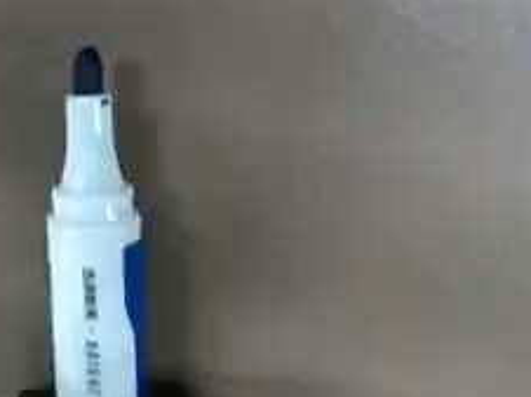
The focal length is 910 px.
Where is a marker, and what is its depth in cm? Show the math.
Pixel: (97, 278)
Opposite edges: (55, 361), (144, 357)
Size in the image = sqrt((144 - 55)^2 + (361 - 357)^2) = 89 px
True size ≈ 1.3 cm
Distance = focal length * true size / size in the image = 910 * 1.3 / 89 = 13.3 cm
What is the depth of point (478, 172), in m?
0.143
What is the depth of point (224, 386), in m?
0.153
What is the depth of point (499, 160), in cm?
14.3
